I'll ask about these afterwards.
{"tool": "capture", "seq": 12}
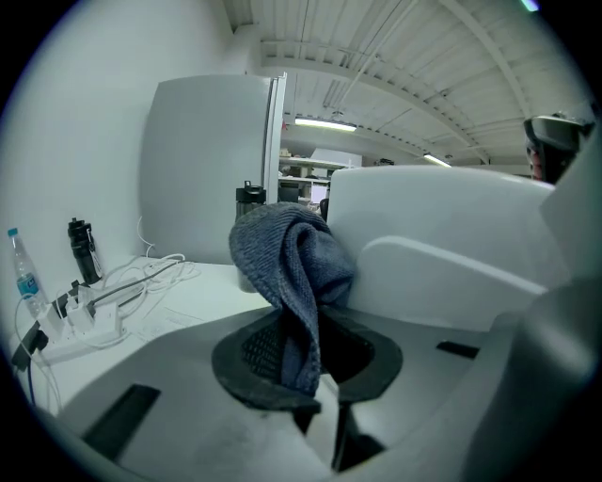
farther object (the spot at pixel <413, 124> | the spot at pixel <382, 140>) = spot at pixel <382, 140>
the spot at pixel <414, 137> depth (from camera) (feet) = 8
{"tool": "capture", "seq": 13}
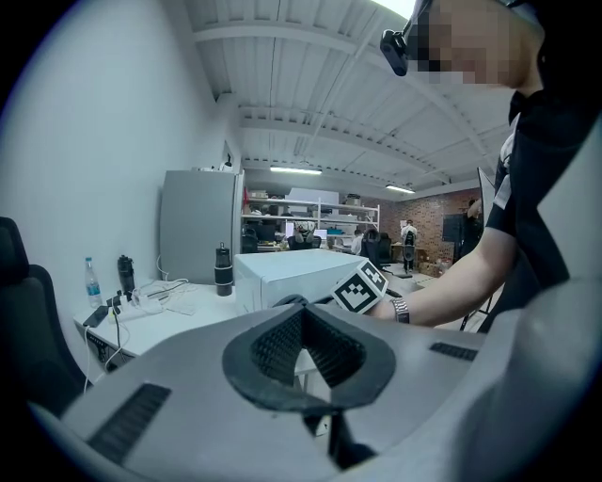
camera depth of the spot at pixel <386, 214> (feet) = 18
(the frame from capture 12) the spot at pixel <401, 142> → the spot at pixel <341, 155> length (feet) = 6
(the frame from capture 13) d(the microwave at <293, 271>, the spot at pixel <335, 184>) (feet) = 14
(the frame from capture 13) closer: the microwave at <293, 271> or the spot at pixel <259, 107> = microwave at <293, 271>
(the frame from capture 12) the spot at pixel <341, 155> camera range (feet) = 12
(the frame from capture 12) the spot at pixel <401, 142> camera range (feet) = 10
